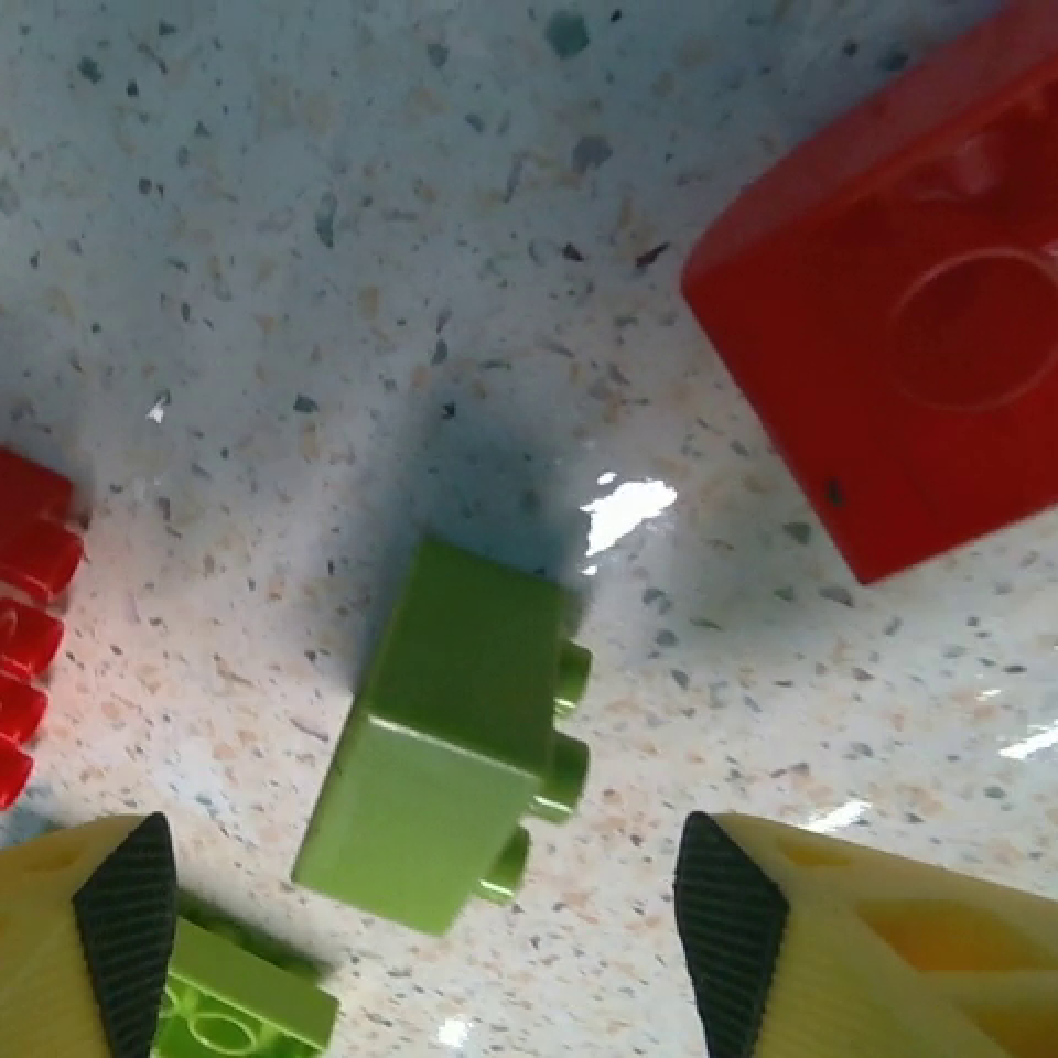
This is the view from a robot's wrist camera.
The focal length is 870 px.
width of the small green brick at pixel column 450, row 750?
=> 25 mm
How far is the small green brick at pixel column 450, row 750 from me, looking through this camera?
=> 82 mm
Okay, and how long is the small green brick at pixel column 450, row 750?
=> 42 mm
